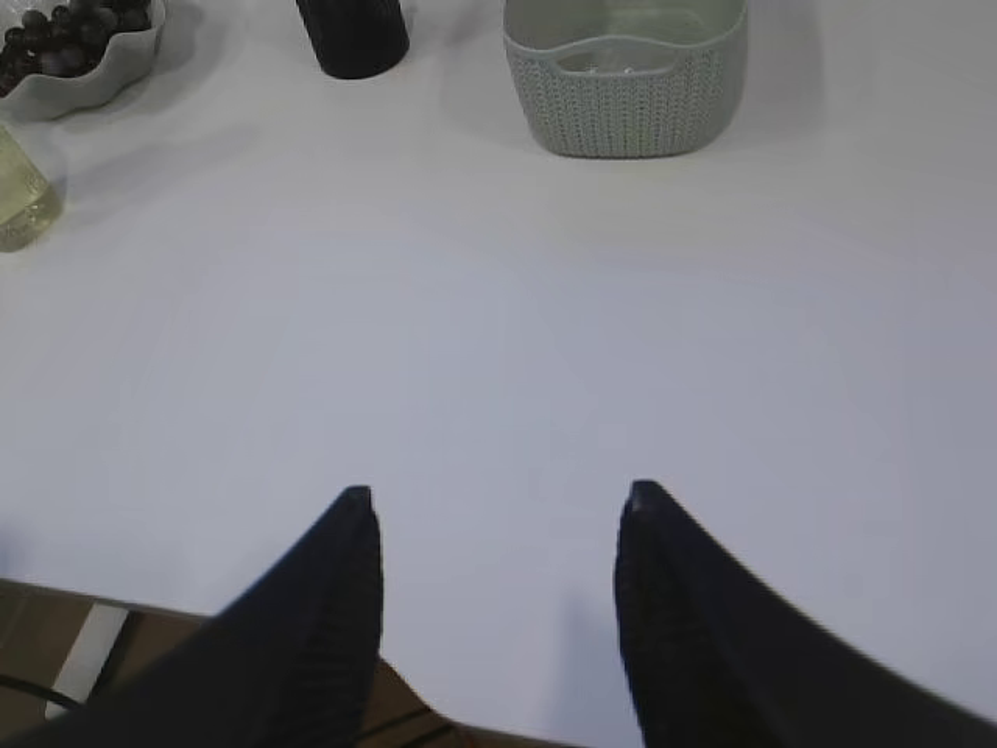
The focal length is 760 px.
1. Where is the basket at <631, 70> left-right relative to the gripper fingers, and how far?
Right by 8.8 centimetres.
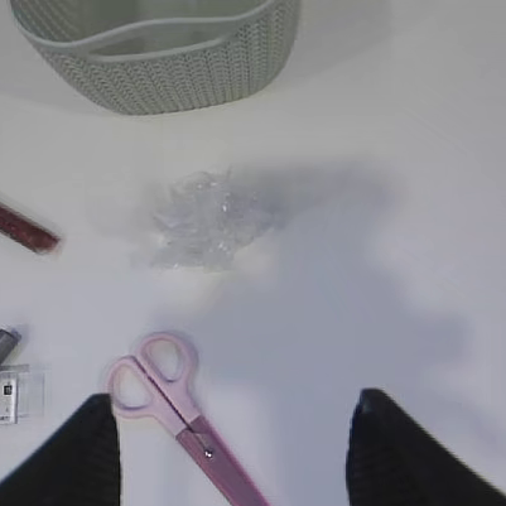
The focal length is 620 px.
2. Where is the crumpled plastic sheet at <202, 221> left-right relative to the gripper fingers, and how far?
Left by 1.2 centimetres.
